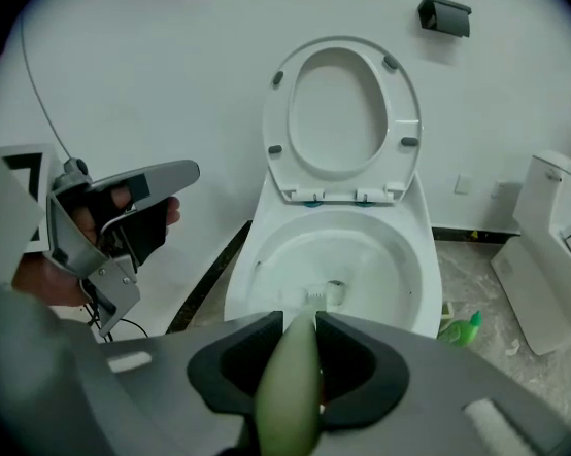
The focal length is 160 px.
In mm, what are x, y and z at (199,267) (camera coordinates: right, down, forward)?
(-446, 197, 743)

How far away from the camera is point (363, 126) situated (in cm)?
30.2

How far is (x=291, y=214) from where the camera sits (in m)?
0.41

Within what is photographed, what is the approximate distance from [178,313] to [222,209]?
0.59 metres

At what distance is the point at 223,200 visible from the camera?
0.90m

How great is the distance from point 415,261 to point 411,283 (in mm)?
42

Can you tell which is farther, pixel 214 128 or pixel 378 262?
pixel 214 128

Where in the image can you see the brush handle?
(287, 395)

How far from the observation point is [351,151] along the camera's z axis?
33.0cm

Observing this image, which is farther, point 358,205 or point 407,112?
point 358,205

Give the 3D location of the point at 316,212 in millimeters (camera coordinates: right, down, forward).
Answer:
(81, -41, 398)

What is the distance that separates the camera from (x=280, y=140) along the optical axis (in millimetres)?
371

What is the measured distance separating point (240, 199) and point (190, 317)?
721mm

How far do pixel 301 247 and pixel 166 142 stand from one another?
70.0 cm

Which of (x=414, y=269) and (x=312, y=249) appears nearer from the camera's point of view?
(x=414, y=269)

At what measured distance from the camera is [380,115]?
0.26 m

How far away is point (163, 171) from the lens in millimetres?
115

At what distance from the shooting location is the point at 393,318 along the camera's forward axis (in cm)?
22.7
